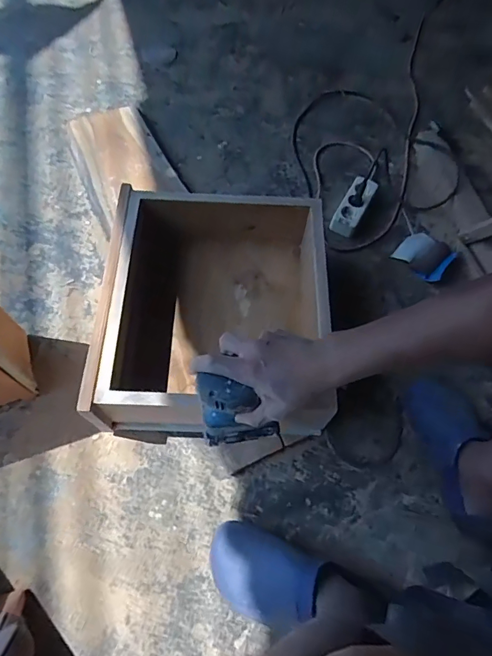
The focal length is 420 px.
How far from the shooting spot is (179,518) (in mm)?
660

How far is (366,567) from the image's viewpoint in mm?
635

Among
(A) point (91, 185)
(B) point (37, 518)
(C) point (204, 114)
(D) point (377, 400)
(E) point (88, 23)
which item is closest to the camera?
(B) point (37, 518)

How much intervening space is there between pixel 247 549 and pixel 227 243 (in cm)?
52.5

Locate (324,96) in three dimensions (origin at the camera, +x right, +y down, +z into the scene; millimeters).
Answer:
(208, -617, 1120)

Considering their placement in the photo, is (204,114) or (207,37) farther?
(207,37)

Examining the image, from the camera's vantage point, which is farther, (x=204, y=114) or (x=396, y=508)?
(x=204, y=114)

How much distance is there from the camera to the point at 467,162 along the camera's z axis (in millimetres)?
1051

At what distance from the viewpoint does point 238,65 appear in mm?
1184

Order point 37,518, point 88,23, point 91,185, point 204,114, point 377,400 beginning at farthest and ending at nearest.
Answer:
1. point 88,23
2. point 204,114
3. point 91,185
4. point 377,400
5. point 37,518

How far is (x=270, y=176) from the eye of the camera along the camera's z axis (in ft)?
3.314

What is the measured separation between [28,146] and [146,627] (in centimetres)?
102.0

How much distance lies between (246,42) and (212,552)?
131.3cm

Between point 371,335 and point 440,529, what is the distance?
40.5 cm

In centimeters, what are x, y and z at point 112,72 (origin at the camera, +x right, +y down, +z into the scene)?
(-36.2, -69.0, 113.6)

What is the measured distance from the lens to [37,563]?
0.621m

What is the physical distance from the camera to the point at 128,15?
122.2 cm

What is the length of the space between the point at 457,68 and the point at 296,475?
121.1 centimetres

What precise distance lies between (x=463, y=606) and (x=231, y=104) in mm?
1132

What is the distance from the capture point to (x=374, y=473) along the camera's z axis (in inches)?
27.53

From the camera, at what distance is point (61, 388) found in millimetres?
733

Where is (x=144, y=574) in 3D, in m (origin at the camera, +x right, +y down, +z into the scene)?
(-0.151, 0.366, 0.623)

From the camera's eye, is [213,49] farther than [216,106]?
Yes
